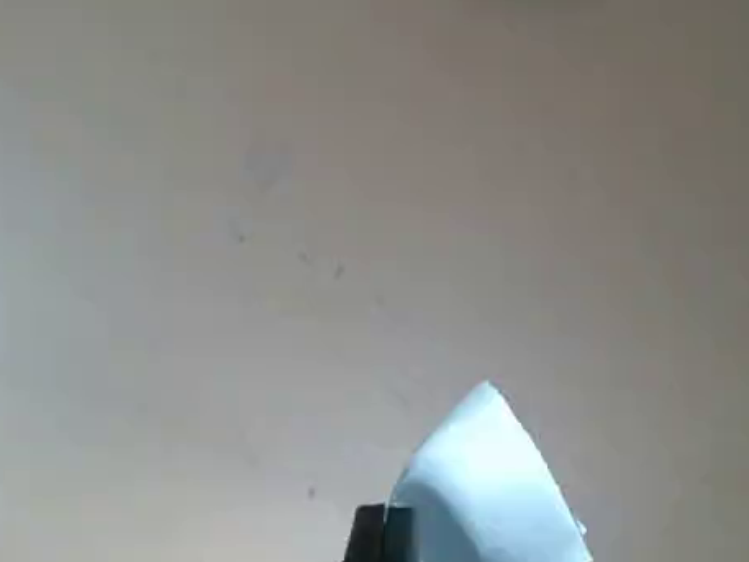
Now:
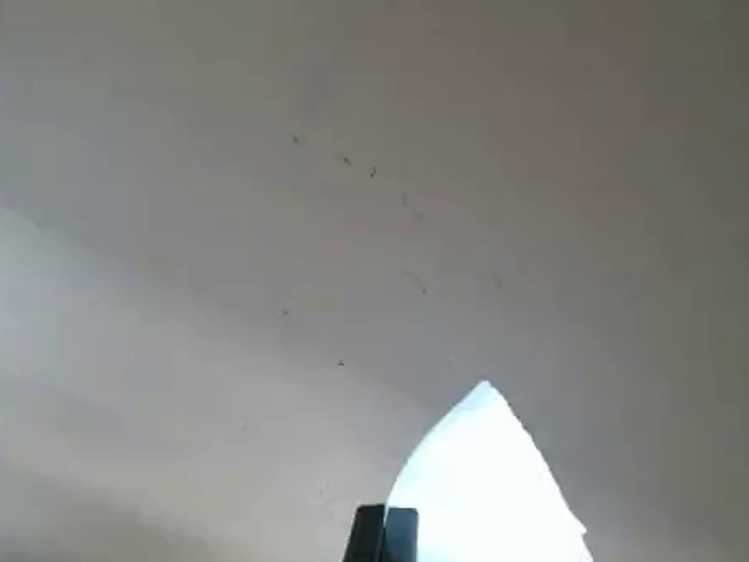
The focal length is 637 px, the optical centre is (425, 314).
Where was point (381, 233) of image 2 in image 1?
[352, 340]
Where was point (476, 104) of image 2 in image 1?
[463, 183]
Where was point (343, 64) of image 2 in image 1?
[294, 142]
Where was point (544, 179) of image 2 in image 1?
[550, 269]
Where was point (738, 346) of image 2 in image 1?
out of view
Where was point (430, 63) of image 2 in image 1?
[404, 136]
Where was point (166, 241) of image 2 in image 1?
[88, 361]
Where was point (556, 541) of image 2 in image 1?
moved
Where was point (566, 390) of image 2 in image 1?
[581, 507]
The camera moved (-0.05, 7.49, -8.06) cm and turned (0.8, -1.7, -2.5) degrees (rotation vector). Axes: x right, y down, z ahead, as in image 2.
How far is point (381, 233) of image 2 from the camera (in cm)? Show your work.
Same point in image 1: (352, 340)
Lens distortion: small
Without the rotation = (352, 340) rotated by (-0.8, 1.7, 2.5) degrees = (370, 346)
Shift in y = 346 - 233 = 113 px
Pixels from centre = 346 - 314 = 32 px
Depth = (focal length × move down - pixels from centre × move ahead) / shift = (637 × 7.49 - 32 × (-8.06)) / 113 = (4771.13 - (-257.92)) / 113 = 5029.05 / 113 = 44.5 cm
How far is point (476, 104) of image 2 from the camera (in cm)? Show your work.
Same point in image 1: (463, 183)
Lens distortion: small
Without the rotation = (463, 183) rotated by (-0.8, 1.7, 2.5) degrees = (487, 194)
Shift in y = 194 - 104 = 90 px
Pixels from centre = 194 - 314 = -120 px
Depth = (focal length × move down - pixels from centre × move ahead) / shift = (637 × 7.49 - (-120) × (-8.06)) / 90 = (4771.13 - 967.2) / 90 = 3803.93 / 90 = 42.3 cm
